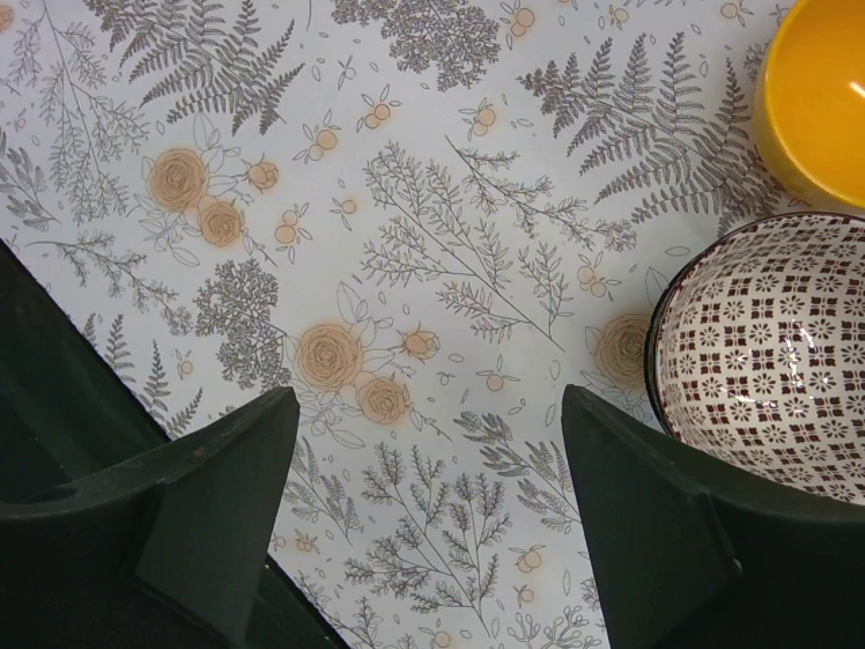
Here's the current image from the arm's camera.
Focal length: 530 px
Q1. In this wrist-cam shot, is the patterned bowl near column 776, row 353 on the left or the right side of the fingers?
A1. right

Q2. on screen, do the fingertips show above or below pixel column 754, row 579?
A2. above

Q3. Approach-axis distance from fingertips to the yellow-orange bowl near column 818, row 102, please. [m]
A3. 0.168

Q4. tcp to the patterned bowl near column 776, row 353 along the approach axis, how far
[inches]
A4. 2.8

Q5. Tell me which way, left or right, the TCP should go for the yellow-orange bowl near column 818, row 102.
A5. right

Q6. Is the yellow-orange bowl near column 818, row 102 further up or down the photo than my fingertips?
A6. up

